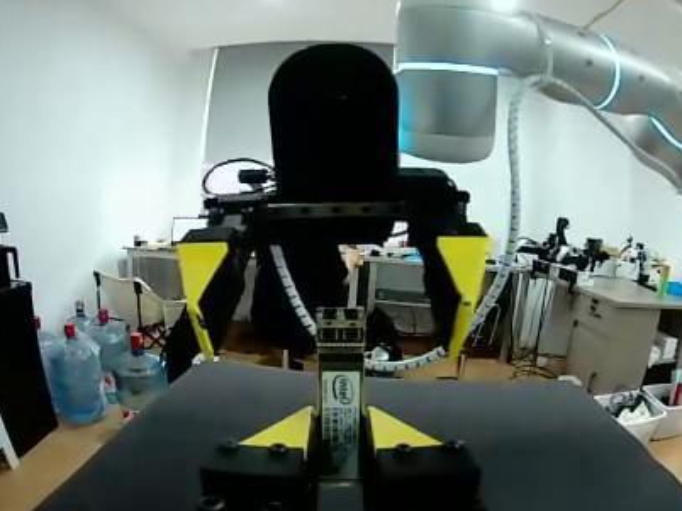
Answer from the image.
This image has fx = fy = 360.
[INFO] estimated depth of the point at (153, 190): 2.65 metres
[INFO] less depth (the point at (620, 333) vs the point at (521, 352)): The point at (620, 333)
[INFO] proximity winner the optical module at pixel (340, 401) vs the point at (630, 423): The optical module at pixel (340, 401)
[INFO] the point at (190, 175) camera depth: 3.01 metres
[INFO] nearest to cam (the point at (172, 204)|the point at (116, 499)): The point at (116, 499)
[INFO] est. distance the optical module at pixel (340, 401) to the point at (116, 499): 0.31 metres
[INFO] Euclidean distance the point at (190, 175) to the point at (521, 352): 3.15 metres
